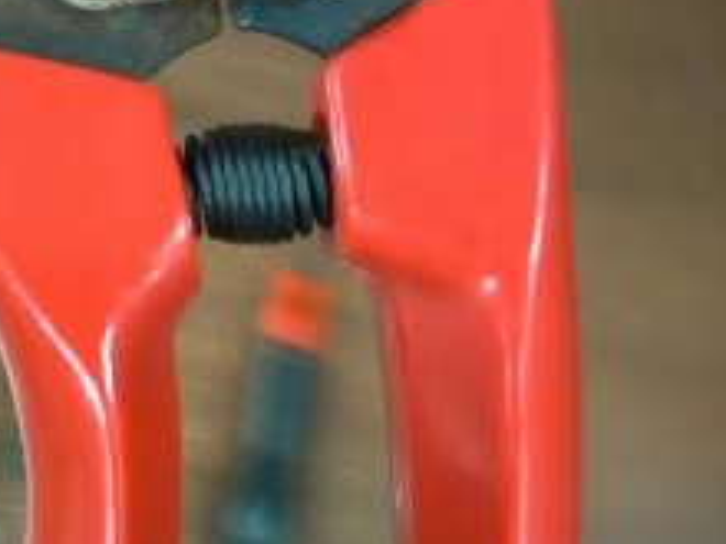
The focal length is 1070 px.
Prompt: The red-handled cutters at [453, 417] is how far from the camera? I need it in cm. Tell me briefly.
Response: Around 9.4cm.

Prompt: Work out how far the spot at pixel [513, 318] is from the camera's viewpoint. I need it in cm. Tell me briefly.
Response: Roughly 9.2cm.

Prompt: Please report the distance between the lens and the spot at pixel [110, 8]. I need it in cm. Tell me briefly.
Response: About 9.0cm.

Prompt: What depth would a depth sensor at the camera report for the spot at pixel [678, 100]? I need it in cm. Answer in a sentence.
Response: The depth is 40.0cm.

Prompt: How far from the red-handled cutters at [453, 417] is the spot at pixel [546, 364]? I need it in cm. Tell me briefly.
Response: Approximately 0.8cm.

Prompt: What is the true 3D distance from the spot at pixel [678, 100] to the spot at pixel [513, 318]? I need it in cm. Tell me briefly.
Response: Looks like 32.7cm.

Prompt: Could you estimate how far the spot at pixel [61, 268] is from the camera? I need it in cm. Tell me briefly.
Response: Roughly 8.5cm.

